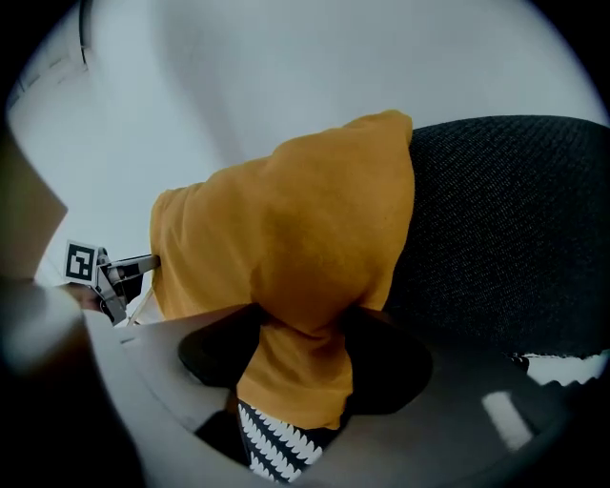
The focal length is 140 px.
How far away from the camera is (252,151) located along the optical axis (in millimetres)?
240

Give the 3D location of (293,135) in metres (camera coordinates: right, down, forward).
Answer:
(-0.017, -0.155, 0.183)

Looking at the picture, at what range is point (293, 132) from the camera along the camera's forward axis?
7.00 inches

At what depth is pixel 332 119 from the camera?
14.2 cm

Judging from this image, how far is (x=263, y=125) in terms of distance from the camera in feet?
0.621

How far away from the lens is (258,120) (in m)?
0.185

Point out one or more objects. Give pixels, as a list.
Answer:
- orange pillow (295, 238)

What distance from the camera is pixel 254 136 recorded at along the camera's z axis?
214mm

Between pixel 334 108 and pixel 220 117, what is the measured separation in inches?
9.13

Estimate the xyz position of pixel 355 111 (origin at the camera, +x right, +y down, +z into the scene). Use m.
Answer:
(0.057, -0.143, 0.123)

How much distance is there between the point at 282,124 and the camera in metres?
0.175

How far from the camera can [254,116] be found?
0.597 feet
